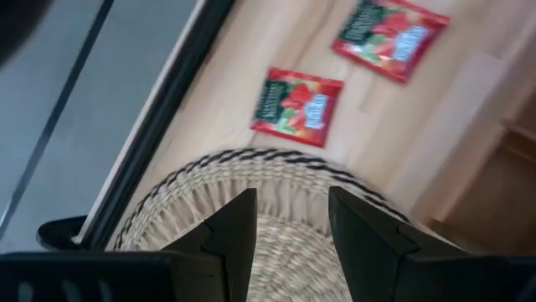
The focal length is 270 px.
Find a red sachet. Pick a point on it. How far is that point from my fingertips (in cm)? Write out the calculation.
Where the fingertips would meet: pixel (294, 201), depth ≈ 11.0 cm
Red sachet: pixel (391, 29), depth ≈ 23.4 cm
Forward = object depth - fingertip depth = 23.4 - 11.0 = 12.4 cm
Right of the fingertips ≈ 9.6 cm
Down from the fingertips ≈ -12.6 cm
Straight-line distance = sqrt(forward^2 + right^2 + down^2) = sqrt(12.4^2 + 9.6^2 + (-12.6)^2) = 20.1 cm
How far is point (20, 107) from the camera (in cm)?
172.8
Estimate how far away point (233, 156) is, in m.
0.274
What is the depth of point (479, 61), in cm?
21.6
